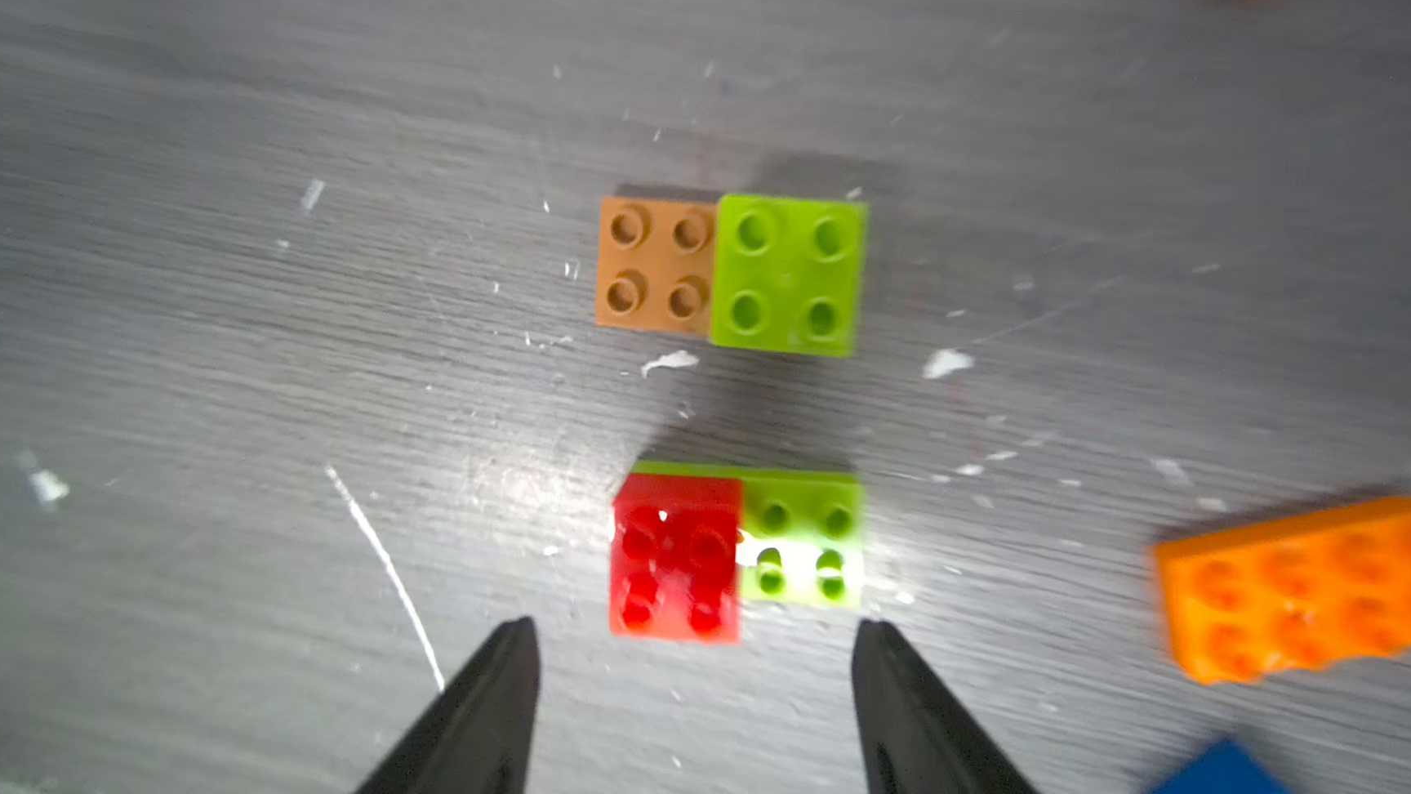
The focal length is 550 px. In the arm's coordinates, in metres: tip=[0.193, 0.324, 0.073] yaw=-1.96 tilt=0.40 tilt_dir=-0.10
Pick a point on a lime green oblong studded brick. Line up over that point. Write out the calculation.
Lime green oblong studded brick: at (805, 548)
Spot straight below the gripper: (735, 551)
Offset right in the image ≈ 0.018 m
Offset up in the image ≈ -0.006 m
Image right, in the arm's axes = (cos(yaw), sin(yaw)) = (cos(-1.96), sin(-1.96)) = (-0.379, -0.925)
Image up, in the arm's axes = (-sin(yaw), cos(yaw)) = (0.925, -0.379)
Move = offset right · image right + offset up · image up = 0.018 · (-0.379, -0.925) + (-0.006) · (0.925, -0.379) = (-0.012, -0.014) m
New position = tip + move = (0.193, 0.324) + (-0.012, -0.014) = (0.181, 0.310) m
Distance to move = √((-0.012)² + (-0.014)²) = 0.018 m
Lined up to begin with (within 0.02 m)? 0.018 < 0.02, so yes
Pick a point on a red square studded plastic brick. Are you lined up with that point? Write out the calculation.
Red square studded plastic brick: at (676, 560)
Spot straight below the gripper: (735, 551)
Offset right in the image ≈ -0.014 m
Offset up in the image ≈ -0.003 m
Image right, in the arm's axes = (cos(yaw), sin(yaw)) = (cos(-1.96), sin(-1.96)) = (-0.379, -0.925)
Image up, in the arm's axes = (-sin(yaw), cos(yaw)) = (0.925, -0.379)
Move = offset right · image right + offset up · image up = -0.014 · (-0.379, -0.925) + (-0.003) · (0.925, -0.379) = (0.003, 0.014) m
New position = tip + move = (0.193, 0.324) + (0.003, 0.014) = (0.196, 0.338) m
Distance to move = √(0.003² + 0.014²) = 0.014 m
Lined up (within 0.02 m)? 0.014 < 0.02, so yes
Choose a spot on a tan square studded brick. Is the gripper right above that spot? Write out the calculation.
Tan square studded brick: at (655, 264)
Spot straight below the gripper: (735, 551)
Offset right in the image ≈ -0.022 m
Offset up in the image ≈ 0.062 m
Image right, in the arm's axes = (cos(yaw), sin(yaw)) = (cos(-1.96), sin(-1.96)) = (-0.379, -0.925)
Image up, in the arm's axes = (-sin(yaw), cos(yaw)) = (0.925, -0.379)
Move = offset right · image right + offset up · image up = -0.022 · (-0.379, -0.925) + 0.062 · (0.925, -0.379) = (0.066, -0.003) m
New position = tip + move = (0.193, 0.324) + (0.066, -0.003) = (0.259, 0.321) m
Distance to move = √(0.066² + (-0.003)²) = 0.066 m
Lined up (within 0.02 m)? 0.066 ≥ 0.02, so no
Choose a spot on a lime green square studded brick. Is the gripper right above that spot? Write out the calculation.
Lime green square studded brick: at (790, 275)
Spot straight below the gripper: (735, 551)
Offset right in the image ≈ 0.012 m
Offset up in the image ≈ 0.060 m
Image right, in the arm's axes = (cos(yaw), sin(yaw)) = (cos(-1.96), sin(-1.96)) = (-0.379, -0.925)
Image up, in the arm's axes = (-sin(yaw), cos(yaw)) = (0.925, -0.379)
Move = offset right · image right + offset up · image up = 0.012 · (-0.379, -0.925) + 0.060 · (0.925, -0.379) = (0.051, -0.034) m
New position = tip + move = (0.193, 0.324) + (0.051, -0.034) = (0.244, 0.290) m
Distance to move = √(0.051² + (-0.034)²) = 0.061 m
Lined up (within 0.02 m)? 0.061 ≥ 0.02, so no
